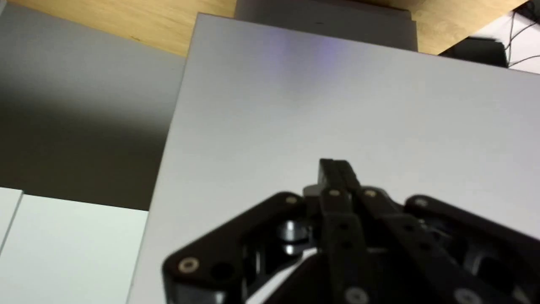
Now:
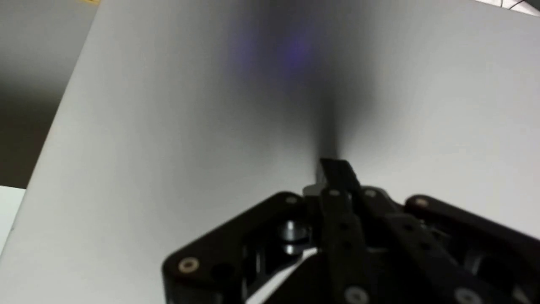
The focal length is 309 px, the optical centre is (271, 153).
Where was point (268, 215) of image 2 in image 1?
on the gripper
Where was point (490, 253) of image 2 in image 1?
on the gripper
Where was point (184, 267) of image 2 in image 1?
on the gripper
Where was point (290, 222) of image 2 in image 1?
on the gripper
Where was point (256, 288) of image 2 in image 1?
on the gripper
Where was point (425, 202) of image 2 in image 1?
on the gripper
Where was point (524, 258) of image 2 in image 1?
on the gripper
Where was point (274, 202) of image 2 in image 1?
on the gripper
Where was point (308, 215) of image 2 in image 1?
on the gripper
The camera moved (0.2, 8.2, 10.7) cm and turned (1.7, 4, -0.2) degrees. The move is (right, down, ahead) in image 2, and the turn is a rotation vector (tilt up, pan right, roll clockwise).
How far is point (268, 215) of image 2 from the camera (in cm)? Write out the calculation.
Match in image 1: it moves with the camera, so can't triangulate
Estimated depth ~ 10.9 cm
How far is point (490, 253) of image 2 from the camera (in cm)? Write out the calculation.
Match in image 1: it moves with the camera, so can't triangulate
Estimated depth ~ 9.9 cm
